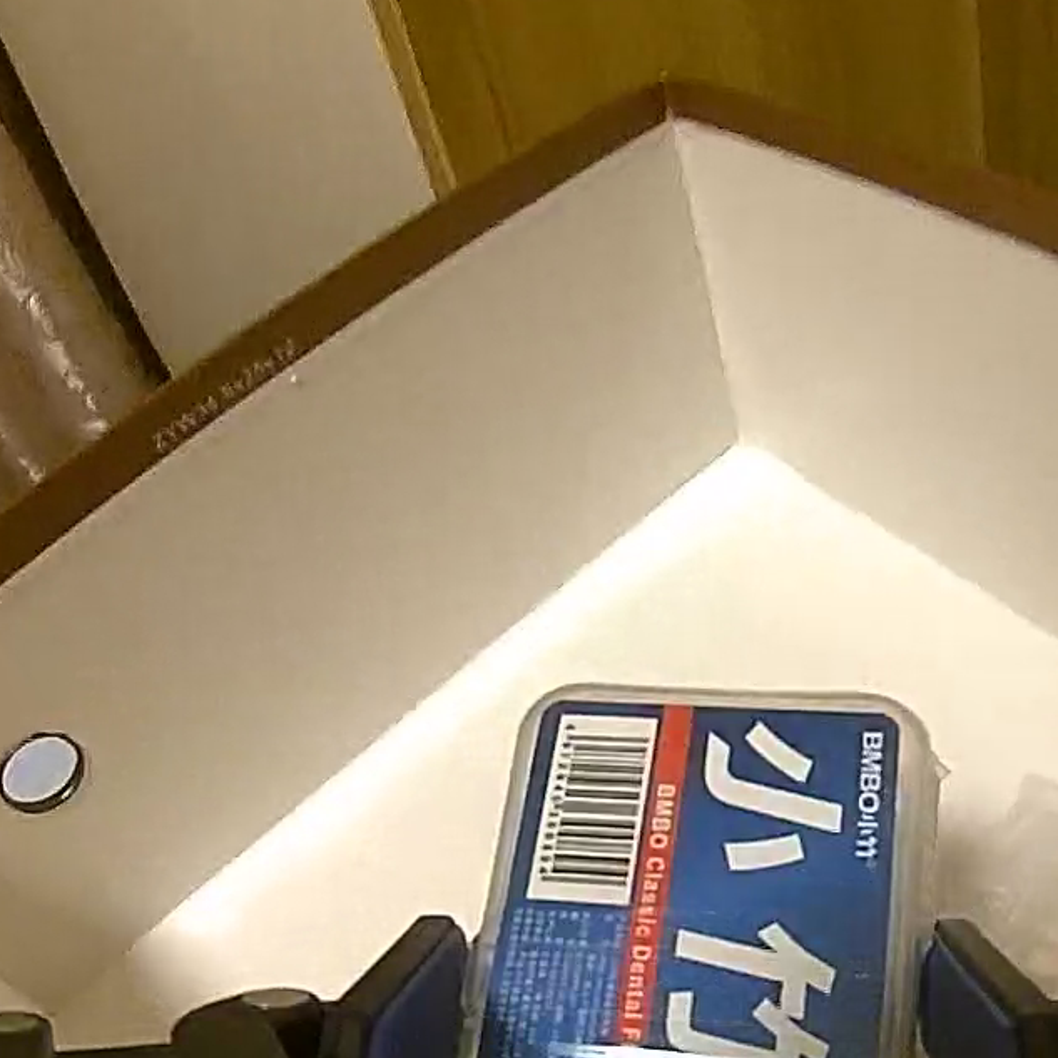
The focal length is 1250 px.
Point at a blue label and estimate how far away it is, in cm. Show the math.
Position in the image: (691, 943)
Edge pixels: (488, 975), (885, 1004)
Size in pixels = √((885 − 488)² + (1004 − 975)²) = 398 px
Physical size ≈ 4.7 cm
Depth = focal length × physical size / size in pixels = 1250 × 4.7 / 398 = 14.8 cm
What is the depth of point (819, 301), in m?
0.28
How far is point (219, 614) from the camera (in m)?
0.25
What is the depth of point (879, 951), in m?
0.14
